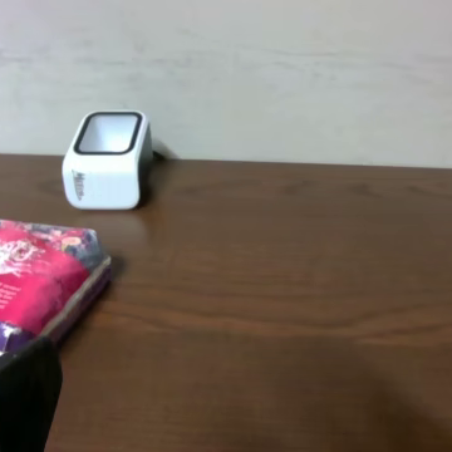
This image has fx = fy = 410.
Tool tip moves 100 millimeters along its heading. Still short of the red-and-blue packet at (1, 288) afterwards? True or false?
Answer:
true
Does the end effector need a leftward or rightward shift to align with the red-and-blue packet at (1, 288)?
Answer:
Compared with the jaws, the red-and-blue packet at (1, 288) is off to the left.
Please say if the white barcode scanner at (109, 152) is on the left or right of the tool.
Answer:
Measured against the claw, the white barcode scanner at (109, 152) lies left.
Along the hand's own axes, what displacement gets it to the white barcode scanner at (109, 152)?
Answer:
Measured from the fingertips in the end effector's frame, the white barcode scanner at (109, 152) lies 173 millimeters to the left, 47 millimeters down and 384 millimeters forward.
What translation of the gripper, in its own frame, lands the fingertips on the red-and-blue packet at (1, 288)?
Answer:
In the end effector's frame, the offset from the fingertips to the red-and-blue packet at (1, 288) is 175 millimeters to the left, 82 millimeters down and 159 millimeters forward.
